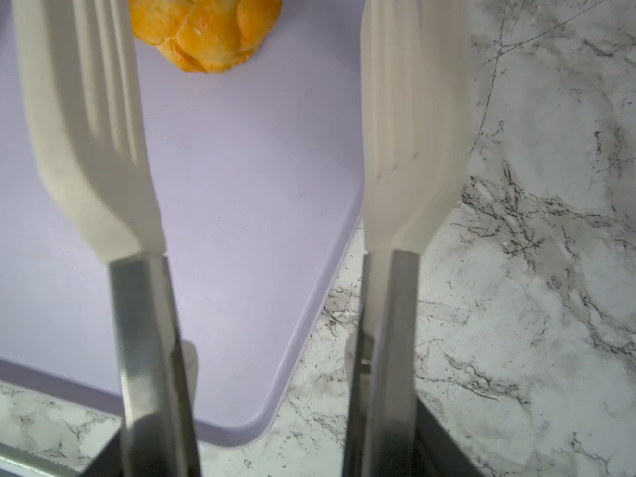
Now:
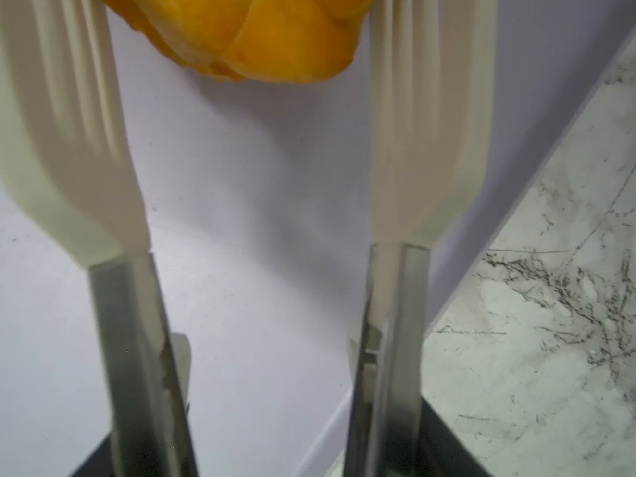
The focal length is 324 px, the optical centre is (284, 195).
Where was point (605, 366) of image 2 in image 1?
[520, 256]
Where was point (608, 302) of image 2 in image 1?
[503, 202]
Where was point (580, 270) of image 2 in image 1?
[472, 178]
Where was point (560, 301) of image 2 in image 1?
[464, 202]
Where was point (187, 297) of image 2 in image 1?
[206, 202]
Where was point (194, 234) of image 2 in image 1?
[208, 161]
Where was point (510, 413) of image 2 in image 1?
[452, 298]
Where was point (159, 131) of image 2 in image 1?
[186, 104]
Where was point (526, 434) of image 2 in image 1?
[471, 319]
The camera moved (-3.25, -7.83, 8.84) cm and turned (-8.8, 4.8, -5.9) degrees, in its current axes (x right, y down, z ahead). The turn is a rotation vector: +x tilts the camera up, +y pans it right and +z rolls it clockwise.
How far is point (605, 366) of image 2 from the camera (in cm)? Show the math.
Same point in image 1: (520, 256)
Lens distortion: small, but non-square pixels can throw off triangulation
Depth ≈ 20.6 cm
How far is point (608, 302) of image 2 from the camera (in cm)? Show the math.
Same point in image 1: (503, 202)
Lens distortion: small
Without the rotation = (503, 202) rotated by (8.8, -4.8, 5.9) degrees = (467, 173)
Shift in x = 467 - 608 = -141 px
Pixels from centre = 467 - 284 = 183 px
Depth = (focal length * move right - pixels from centre * move ahead) / shift = (324 * (-3.25) - 183 * 8.84) / (-141) = (-1053 - 1617.72) / (-141) = -2670.72 / (-141) = 18.9 cm
